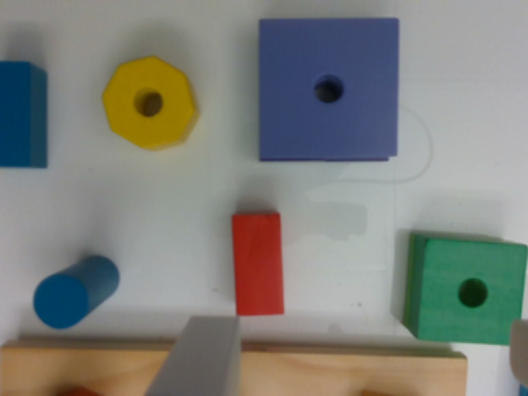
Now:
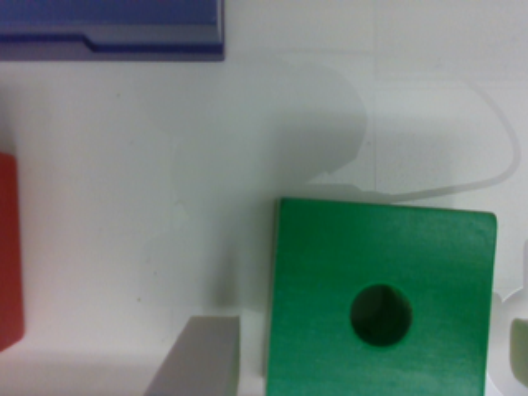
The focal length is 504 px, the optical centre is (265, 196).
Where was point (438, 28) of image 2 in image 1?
[497, 144]
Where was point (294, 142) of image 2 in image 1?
[421, 203]
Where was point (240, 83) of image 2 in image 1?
[393, 173]
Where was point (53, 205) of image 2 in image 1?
[296, 236]
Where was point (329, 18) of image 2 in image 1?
[440, 139]
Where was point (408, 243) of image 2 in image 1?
[487, 259]
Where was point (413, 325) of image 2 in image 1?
[489, 298]
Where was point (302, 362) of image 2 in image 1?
[436, 315]
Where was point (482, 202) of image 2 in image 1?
[519, 234]
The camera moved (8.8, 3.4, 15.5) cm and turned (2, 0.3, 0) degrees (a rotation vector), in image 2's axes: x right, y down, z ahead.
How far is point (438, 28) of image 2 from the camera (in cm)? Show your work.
Same point in image 1: (497, 144)
Lens distortion: small
With the camera's turn undone = (497, 144) rotated by (-2, -0.3, 0) degrees = (493, 162)
Shift in y = 162 − 28 = 134 px
Pixels from centre = 162 − 196 = -34 px
Depth = (focal length × move down − pixels from centre × move ahead) ÷ shift = (504 × 3.4 − (-34) × 15.5) ÷ 134 = (1713.6 − (-527)) ÷ 134 = 2240.6 ÷ 134 = 16.7 cm
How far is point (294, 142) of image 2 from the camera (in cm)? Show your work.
Same point in image 1: (421, 203)
Lens distortion: small
With the camera's turn undone = (421, 203) rotated by (-2, -0.3, 0) degrees = (418, 221)
Shift in x = 418 − 294 = 124 px
Pixels from centre = 418 − 265 = 153 px
Depth = (focal length × move right − pixels from centre × move ahead) ÷ shift = (504 × 8.8 − 153 × 15.5) ÷ 124 = (4435.2 − 2371.5) ÷ 124 = 2063.7 ÷ 124 = 16.6 cm
